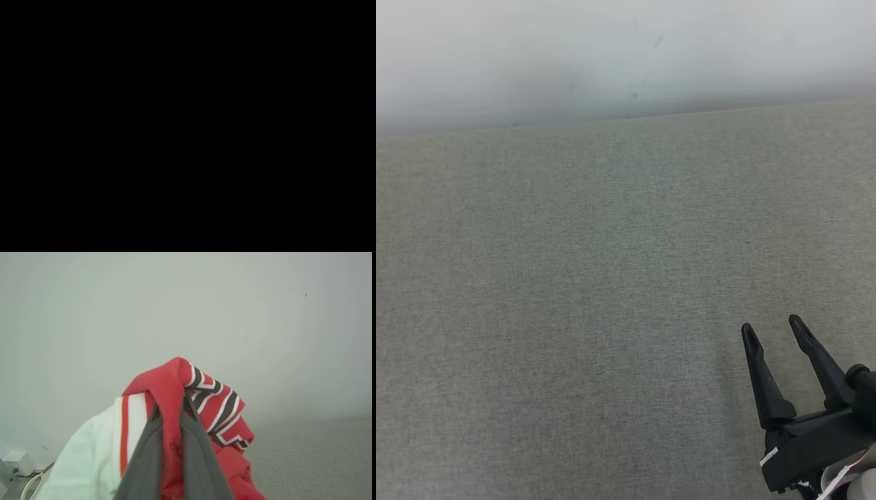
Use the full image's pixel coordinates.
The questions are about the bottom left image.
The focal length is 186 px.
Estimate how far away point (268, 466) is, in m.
0.281
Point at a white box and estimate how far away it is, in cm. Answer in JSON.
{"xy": [19, 461], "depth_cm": 60.8}
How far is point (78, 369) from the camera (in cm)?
46.6
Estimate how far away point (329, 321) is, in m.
0.363
